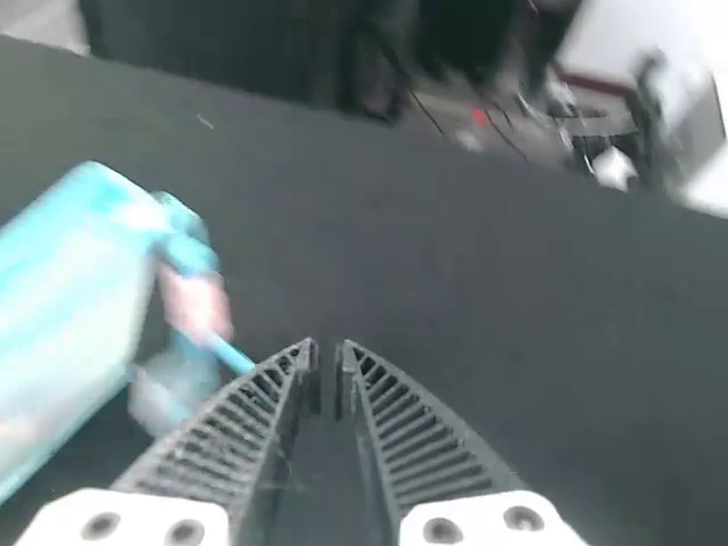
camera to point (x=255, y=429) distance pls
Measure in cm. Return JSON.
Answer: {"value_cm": 9.9}
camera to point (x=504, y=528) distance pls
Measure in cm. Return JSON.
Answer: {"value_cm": 7.5}
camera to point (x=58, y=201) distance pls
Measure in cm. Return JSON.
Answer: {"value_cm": 17.9}
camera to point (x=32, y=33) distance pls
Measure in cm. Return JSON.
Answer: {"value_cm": 150.2}
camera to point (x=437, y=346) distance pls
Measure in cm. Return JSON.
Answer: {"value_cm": 35.2}
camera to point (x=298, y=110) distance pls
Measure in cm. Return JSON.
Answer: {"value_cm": 46.7}
